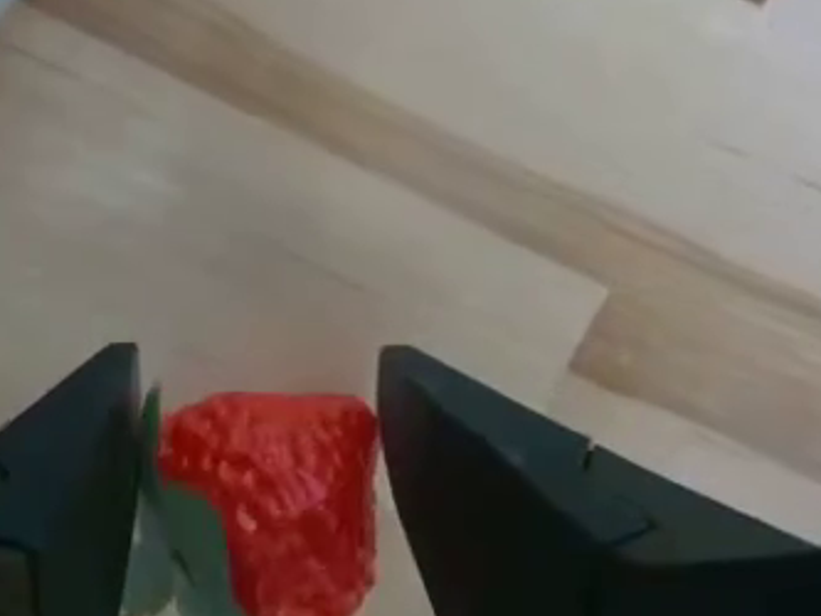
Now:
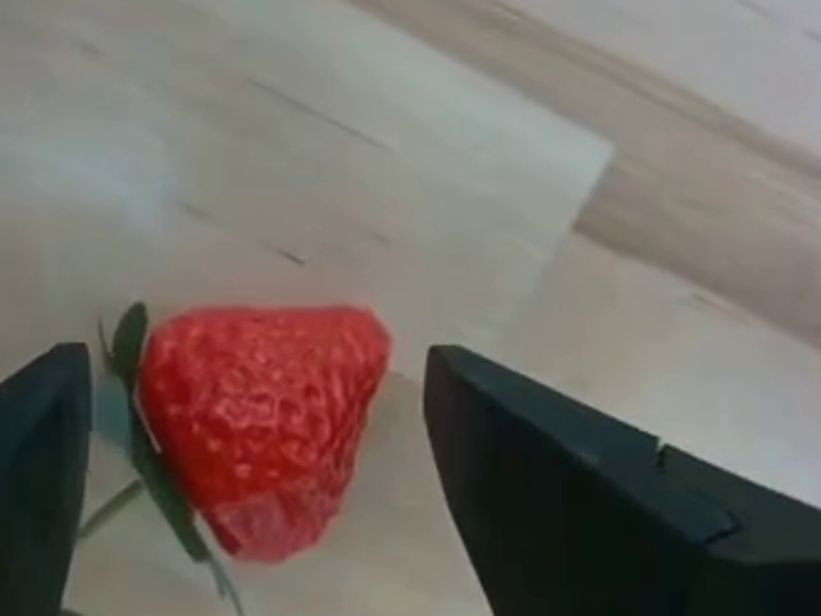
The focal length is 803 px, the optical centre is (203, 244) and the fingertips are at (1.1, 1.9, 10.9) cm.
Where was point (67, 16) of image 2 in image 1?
[66, 173]
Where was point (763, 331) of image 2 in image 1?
[762, 465]
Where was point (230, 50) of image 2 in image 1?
[228, 203]
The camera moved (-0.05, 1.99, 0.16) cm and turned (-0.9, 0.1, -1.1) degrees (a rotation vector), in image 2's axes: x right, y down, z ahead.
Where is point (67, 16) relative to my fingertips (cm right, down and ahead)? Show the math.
In image 1: (66, 173)
Lens distortion: small
Without the rotation = (66, 173) rotated by (0.9, -0.1, 1.1) degrees = (66, 158)
Parallax in y = 158 - 16 = 142 px
Pixels from centre = 158 - 244 = -86 px
Depth = (focal length × move down - pixels from centre × move ahead) / parallax = (803 × 1.99 - (-86) × 0.16) / 142 = (1597.97 - (-13.76)) / 142 = 1611.73 / 142 = 11.4 cm
Right of the camera = (x - centre x) × depth / focal length = (67 - 203) × 11.4 / 803 = -1.9 cm
Down from the camera = (y - centre y) × depth / focal length = (16 - 244) × 11.4 / 803 = -3.2 cm
From the fingertips = (right, down, depth) - fingertips = (-1.9, -3.2, 11.4) - (1.1, 1.9, 10.9) = (-3.0, -5.1, 0.5) cm
If I closed now, would that point be between the fingertips? no
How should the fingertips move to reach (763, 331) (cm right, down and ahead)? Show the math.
In image 1: (762, 465)
Lens distortion: small
Without the rotation = (762, 465) rotated by (0.9, -0.1, 1.1) degrees = (753, 462)
Parallax in y = 462 - 331 = 131 px
Pixels from centre = 462 - 244 = 218 px
Depth = (focal length × move down - pixels from centre × move ahead) / parallax = (803 × 1.99 - 218 × 0.16) / 131 = (1597.97 - 34.88) / 131 = 1563.09 / 131 = 11.9 cm
Right of the camera = (x - centre x) × depth / focal length = (763 - 203) × 11.9 / 803 = 8.3 cm
Down from the camera = (y - centre y) × depth / focal length = (331 - 244) × 11.9 / 803 = 1.3 cm
From the fingertips = (right, down, depth) - fingertips = (8.3, 1.3, 11.9) - (1.1, 1.9, 10.9) = (7.2, -0.6, 1.0) cm
If I closed now, would that point be between the fingertips? no
